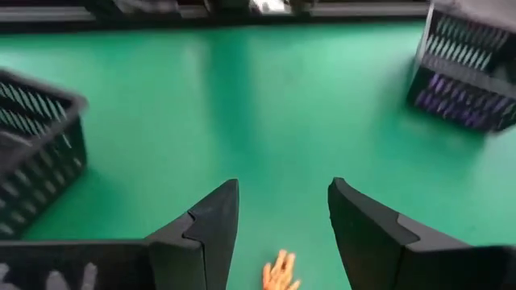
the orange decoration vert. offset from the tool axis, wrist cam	down by 67 mm
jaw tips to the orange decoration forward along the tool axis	21 mm
